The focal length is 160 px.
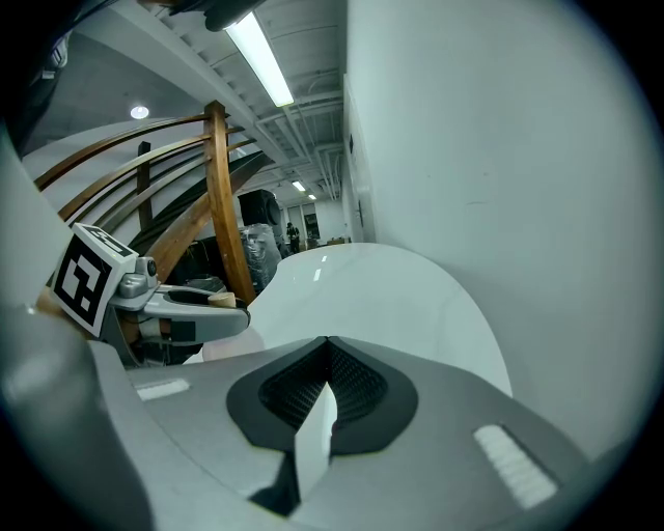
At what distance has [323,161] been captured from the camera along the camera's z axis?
8.483ft

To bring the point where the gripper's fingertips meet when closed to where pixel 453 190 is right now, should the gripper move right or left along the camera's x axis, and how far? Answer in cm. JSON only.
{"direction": "right", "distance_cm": 27.3}

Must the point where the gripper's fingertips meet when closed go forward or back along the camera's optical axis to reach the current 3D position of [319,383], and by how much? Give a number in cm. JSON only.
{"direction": "back", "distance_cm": 2.3}

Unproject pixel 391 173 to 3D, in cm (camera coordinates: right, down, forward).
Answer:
(25.7, -39.5, 60.2)

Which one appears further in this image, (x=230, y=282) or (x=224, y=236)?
(x=230, y=282)

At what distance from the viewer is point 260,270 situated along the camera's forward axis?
1.65 m

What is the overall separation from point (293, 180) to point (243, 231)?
1.97 meters

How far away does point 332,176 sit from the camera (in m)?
3.05

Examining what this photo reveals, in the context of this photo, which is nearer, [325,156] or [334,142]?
[334,142]

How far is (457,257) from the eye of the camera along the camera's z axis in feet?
1.01

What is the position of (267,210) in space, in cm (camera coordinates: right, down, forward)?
(-103.2, -85.4, 227.9)

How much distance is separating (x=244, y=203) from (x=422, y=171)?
2555 millimetres

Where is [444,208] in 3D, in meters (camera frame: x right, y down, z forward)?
(0.274, -0.136, 0.324)

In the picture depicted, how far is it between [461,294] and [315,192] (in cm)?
337.0

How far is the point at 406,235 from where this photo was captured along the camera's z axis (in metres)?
0.60

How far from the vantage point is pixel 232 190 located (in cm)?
138.3

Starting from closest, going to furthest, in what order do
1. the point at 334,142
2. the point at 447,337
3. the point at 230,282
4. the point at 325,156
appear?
the point at 447,337, the point at 230,282, the point at 334,142, the point at 325,156

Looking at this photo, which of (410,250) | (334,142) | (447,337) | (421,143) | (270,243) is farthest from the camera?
(334,142)

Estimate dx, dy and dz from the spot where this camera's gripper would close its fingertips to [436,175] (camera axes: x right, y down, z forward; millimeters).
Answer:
(267, -276, 214)

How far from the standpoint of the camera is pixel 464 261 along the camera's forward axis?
284mm

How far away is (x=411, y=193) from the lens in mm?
480

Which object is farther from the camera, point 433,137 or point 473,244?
point 433,137

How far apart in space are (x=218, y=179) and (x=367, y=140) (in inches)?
45.68

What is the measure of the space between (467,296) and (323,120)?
7.998ft

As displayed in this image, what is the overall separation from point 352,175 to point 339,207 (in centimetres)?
175.5

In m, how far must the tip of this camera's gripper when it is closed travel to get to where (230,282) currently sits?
1.45

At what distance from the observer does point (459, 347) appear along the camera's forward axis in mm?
149
